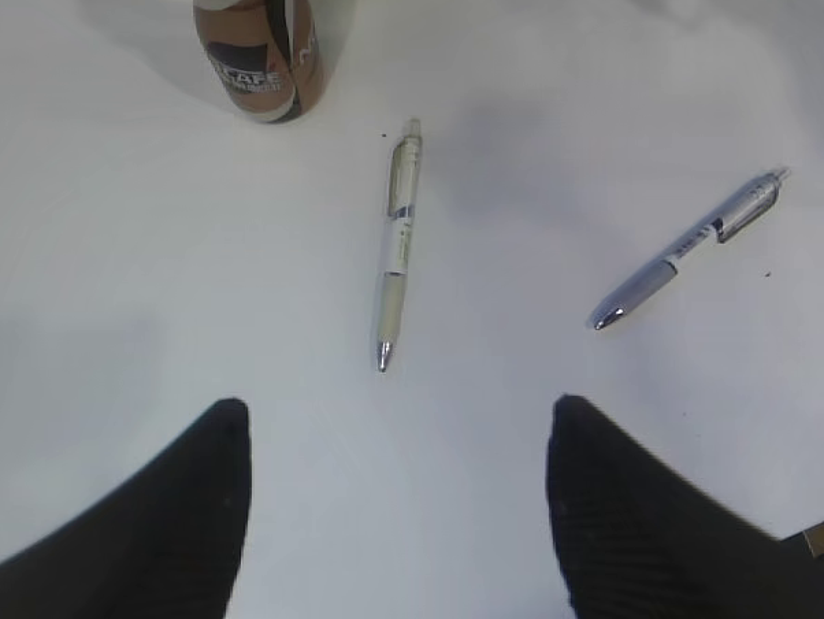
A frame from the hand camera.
Relative to the gripper, the pen at (756, 197) is on the right.
To line the gripper up with the coffee bottle at (253, 15), it should move 0.063 m left and 0.070 m up.
Ignoring sideways offset, the coffee bottle at (253, 15) is ahead of the fingertips along the gripper's axis by 0.220 m.
The pen at (756, 197) lies ahead of the gripper tips, along the gripper axis, by 0.273 m.
